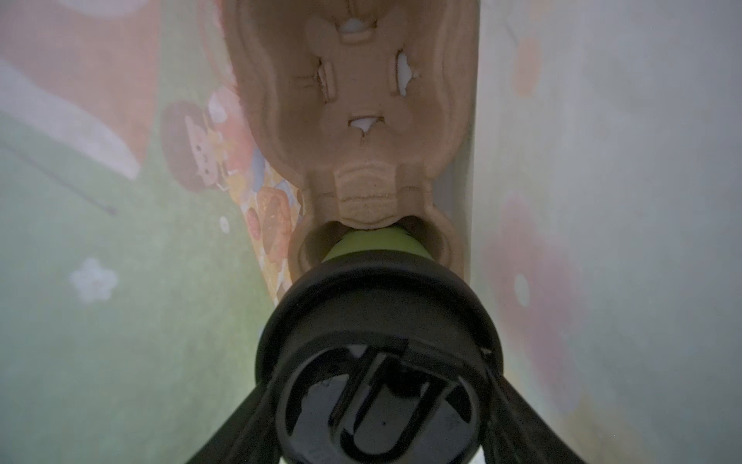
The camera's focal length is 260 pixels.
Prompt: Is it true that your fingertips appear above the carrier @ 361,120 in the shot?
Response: no

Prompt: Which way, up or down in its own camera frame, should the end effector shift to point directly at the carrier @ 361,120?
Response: up

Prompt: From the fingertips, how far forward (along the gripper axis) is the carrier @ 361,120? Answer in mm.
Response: 63 mm

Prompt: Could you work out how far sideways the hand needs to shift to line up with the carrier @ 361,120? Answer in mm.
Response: left 7 mm

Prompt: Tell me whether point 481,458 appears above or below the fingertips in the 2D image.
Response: below

